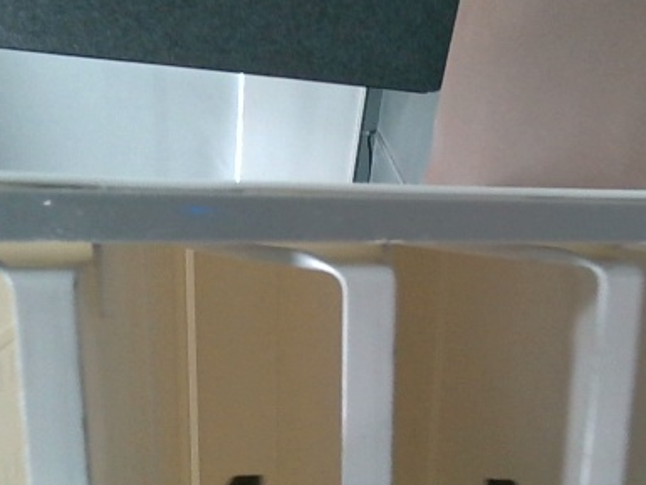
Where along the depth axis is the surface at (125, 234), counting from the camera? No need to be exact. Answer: I'd say 13 cm.
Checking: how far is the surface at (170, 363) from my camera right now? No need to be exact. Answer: Looks like 27 cm.
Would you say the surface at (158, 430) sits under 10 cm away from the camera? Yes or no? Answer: No.
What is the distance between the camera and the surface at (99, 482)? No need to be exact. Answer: Close to 15 cm.
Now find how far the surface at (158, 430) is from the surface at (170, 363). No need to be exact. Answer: That's roughly 4 cm.
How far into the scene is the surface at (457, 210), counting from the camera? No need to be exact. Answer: About 14 cm from the camera.
